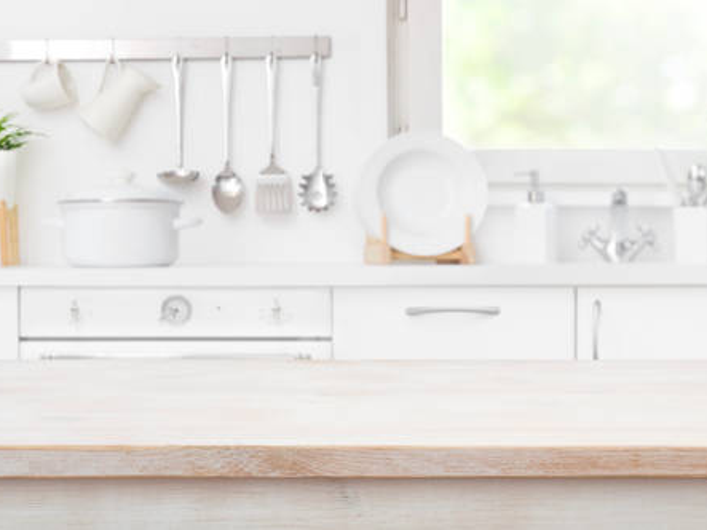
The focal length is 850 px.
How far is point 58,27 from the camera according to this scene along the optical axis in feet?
8.02

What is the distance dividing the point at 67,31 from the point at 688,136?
180 centimetres

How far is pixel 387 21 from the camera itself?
2404 mm

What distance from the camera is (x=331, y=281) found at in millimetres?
1813

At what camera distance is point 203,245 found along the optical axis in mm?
2420

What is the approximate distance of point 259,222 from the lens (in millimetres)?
2416

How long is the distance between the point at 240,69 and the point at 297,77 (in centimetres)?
16

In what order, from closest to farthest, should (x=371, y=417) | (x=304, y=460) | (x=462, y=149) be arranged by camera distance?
(x=304, y=460)
(x=371, y=417)
(x=462, y=149)

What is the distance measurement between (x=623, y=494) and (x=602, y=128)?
212cm

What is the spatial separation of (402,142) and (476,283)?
53cm

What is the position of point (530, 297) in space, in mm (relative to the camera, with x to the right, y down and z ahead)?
(376, 69, 1795)

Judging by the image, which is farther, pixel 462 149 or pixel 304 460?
pixel 462 149

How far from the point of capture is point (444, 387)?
0.67 m

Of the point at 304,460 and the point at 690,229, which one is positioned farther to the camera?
the point at 690,229

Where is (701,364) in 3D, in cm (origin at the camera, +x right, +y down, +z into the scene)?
(33, 9, 79)

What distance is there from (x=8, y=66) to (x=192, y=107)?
1.75 ft

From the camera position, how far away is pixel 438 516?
0.48m

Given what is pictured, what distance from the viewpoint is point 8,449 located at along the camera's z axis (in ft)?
1.57

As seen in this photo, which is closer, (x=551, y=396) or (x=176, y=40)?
(x=551, y=396)

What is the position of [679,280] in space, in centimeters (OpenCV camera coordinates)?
(68, 3, 177)

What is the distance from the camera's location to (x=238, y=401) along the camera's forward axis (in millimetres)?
615

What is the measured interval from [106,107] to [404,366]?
1808 mm

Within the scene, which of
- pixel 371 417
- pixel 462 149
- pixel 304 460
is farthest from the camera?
pixel 462 149
